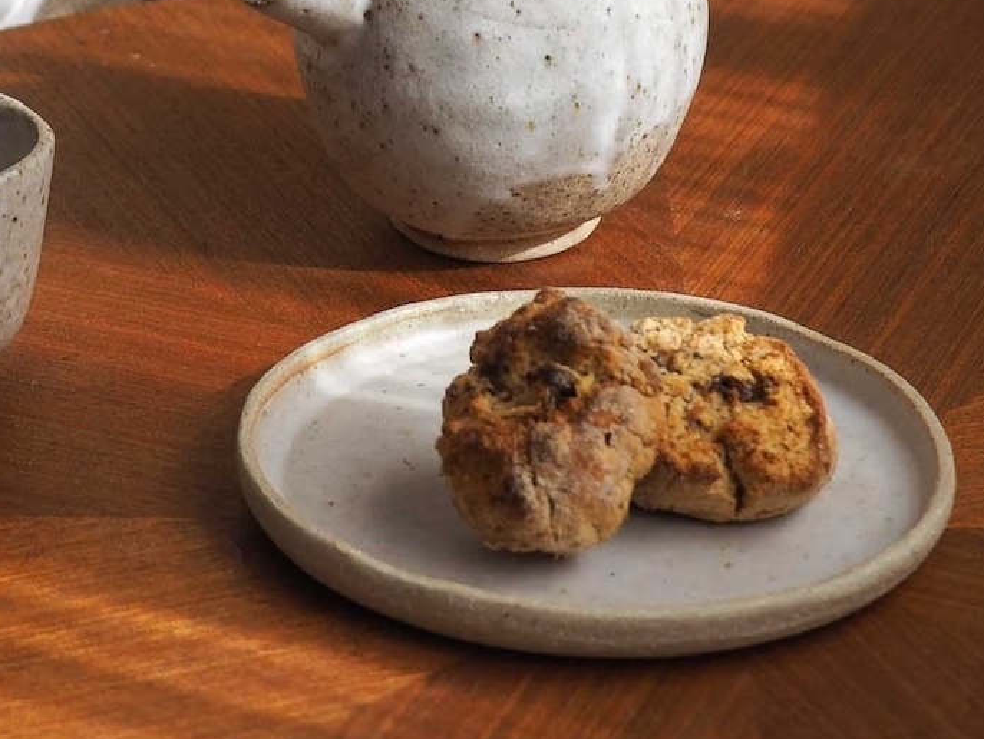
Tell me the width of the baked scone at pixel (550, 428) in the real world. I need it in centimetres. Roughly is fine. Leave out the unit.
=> 7
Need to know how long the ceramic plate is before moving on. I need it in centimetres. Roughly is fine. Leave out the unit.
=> 19
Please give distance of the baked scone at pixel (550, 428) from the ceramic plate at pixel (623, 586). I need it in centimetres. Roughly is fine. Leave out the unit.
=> 5
